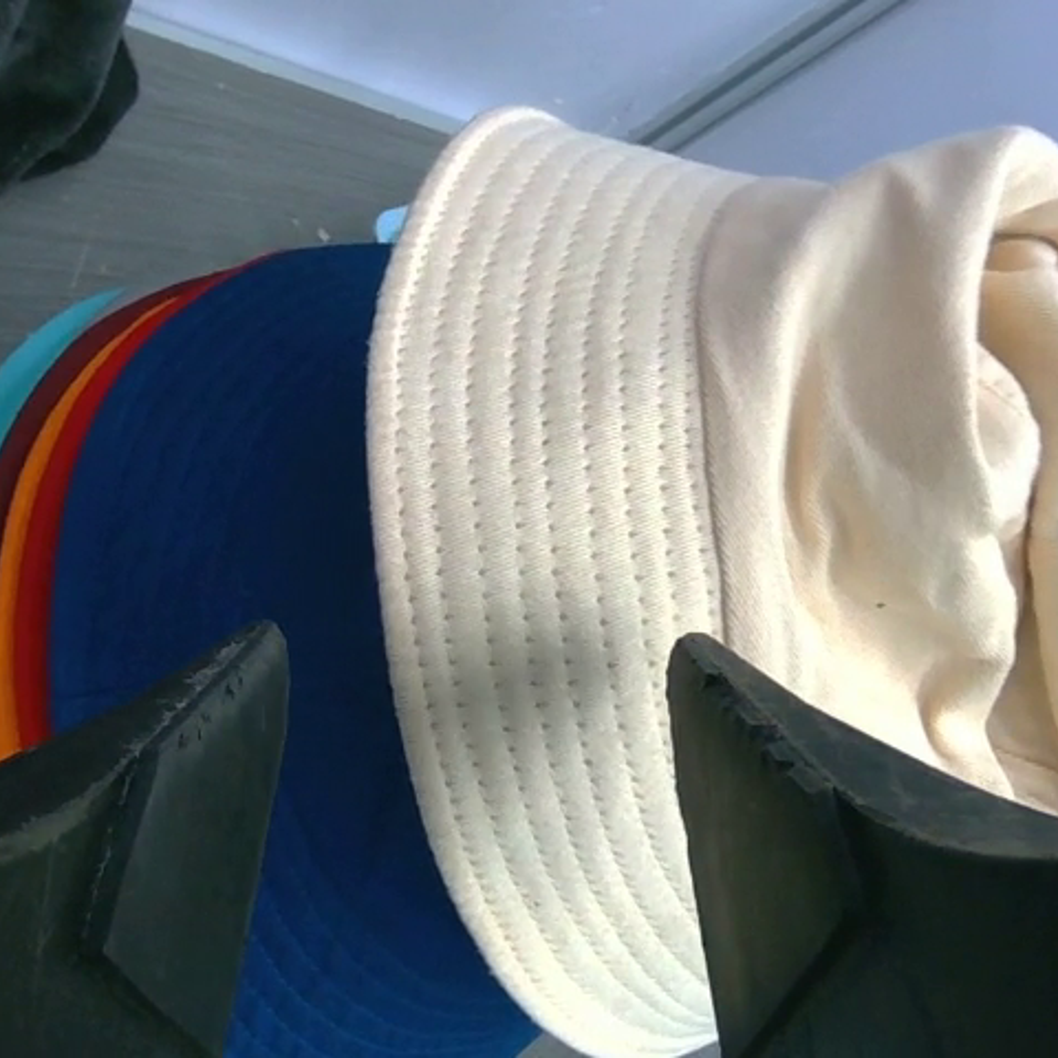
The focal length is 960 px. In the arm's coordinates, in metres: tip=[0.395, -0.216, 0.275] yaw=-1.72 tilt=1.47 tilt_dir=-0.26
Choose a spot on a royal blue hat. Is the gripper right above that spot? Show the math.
Royal blue hat: at (217, 501)
Where the gripper would land: (396, 679)
Offset right in the picture ≈ -0.015 m
Offset up in the picture ≈ 0.050 m
Picture right, in the arm's axes = (cos(yaw), sin(yaw)) = (cos(-1.72), sin(-1.72)) = (-0.149, -0.989)
Picture up, in the arm's axes = (-sin(yaw), cos(yaw)) = (0.989, -0.149)
Move = offset right × picture right + offset up × picture up = -0.015 × (-0.149, -0.989) + 0.050 × (0.989, -0.149) = (0.052, 0.007) m
Goal = tip + move = (0.395, -0.216) + (0.052, 0.007) = (0.447, -0.209) m
Length of the move = √(0.052² + 0.007²) = 0.052 m
Lined up (within 0.02 m)? 0.052 ≥ 0.02, so no
